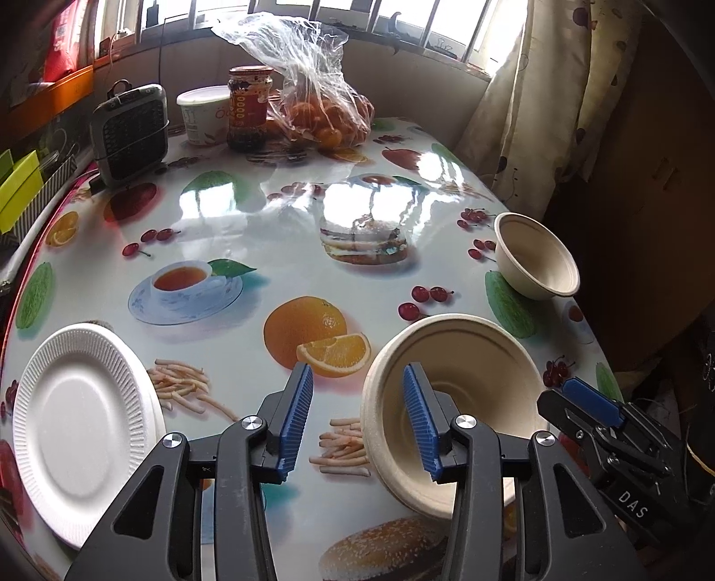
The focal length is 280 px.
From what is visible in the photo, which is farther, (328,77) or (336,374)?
(328,77)

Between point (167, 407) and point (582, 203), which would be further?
point (582, 203)

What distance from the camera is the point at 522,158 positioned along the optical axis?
0.47m

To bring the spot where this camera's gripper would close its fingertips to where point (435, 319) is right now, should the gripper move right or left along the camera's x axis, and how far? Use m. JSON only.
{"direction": "right", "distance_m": 0.052}

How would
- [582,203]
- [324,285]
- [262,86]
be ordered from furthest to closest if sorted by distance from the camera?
[582,203] > [262,86] > [324,285]

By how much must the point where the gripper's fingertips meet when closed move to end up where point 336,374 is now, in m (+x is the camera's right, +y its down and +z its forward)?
(-0.013, 0.019, 0.063)

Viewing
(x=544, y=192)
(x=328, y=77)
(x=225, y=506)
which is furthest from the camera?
(x=544, y=192)

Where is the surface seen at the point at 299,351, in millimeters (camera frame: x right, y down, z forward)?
(-41, 38, 198)

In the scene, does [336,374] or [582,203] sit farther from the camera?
[582,203]

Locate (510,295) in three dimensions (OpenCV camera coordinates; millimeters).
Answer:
(181, -6, 285)

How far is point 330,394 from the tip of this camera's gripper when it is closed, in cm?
6.4

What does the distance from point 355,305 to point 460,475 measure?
0.581ft

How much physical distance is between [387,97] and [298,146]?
1.173ft

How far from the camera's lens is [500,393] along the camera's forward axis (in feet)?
0.59

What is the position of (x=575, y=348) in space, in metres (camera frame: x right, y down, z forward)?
(0.272, 0.060, 0.256)

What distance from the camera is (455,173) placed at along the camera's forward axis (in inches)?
16.98

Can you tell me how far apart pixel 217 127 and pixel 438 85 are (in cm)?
57.3

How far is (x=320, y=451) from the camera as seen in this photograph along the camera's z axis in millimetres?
159

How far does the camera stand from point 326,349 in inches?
8.00

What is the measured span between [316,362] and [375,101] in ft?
2.15

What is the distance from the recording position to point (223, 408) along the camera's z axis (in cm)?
16.0

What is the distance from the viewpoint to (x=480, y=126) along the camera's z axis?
60.0 centimetres

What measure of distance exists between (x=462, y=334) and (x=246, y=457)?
6.25 inches

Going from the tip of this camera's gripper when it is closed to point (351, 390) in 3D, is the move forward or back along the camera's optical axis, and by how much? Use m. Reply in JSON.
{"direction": "forward", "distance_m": 0.058}

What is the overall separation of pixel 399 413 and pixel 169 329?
184 millimetres

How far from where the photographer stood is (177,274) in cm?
21.0

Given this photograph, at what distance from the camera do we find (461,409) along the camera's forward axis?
0.19 metres
